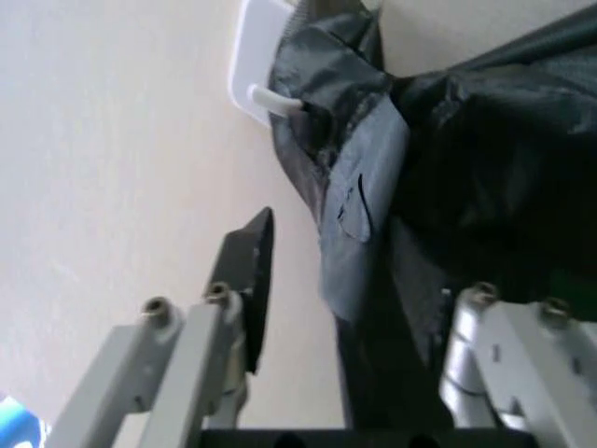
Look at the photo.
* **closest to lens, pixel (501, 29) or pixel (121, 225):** pixel (501, 29)
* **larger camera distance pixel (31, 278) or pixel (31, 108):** pixel (31, 278)
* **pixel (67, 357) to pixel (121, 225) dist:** 24.8cm
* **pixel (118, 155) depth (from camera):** 23.8cm
